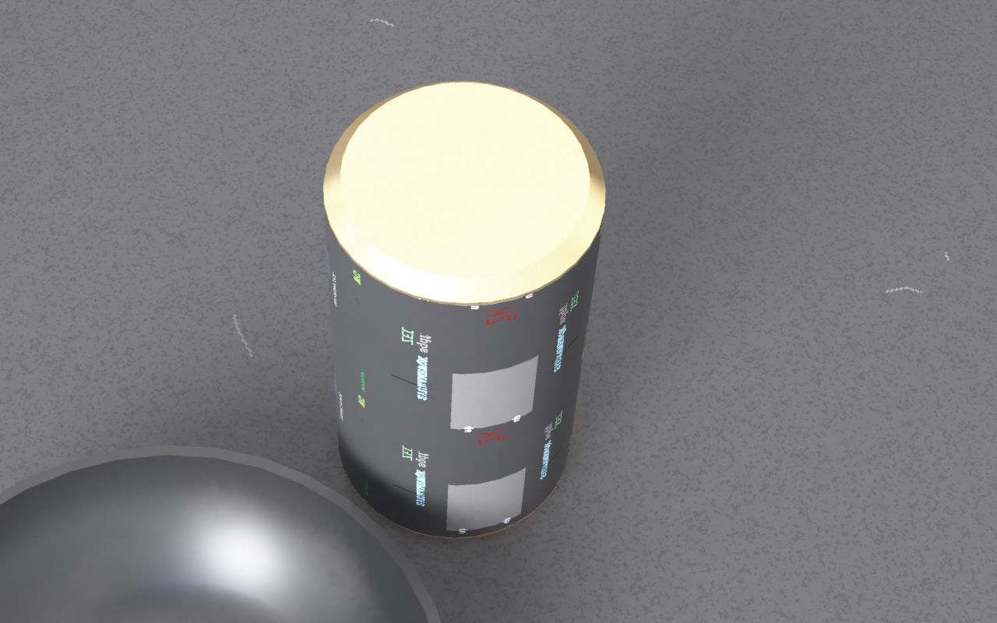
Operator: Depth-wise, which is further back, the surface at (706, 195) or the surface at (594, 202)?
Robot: surface at (706, 195)
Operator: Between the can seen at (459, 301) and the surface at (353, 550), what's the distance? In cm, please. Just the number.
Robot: 9.5
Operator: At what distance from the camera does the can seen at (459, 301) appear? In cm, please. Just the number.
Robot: 40.7
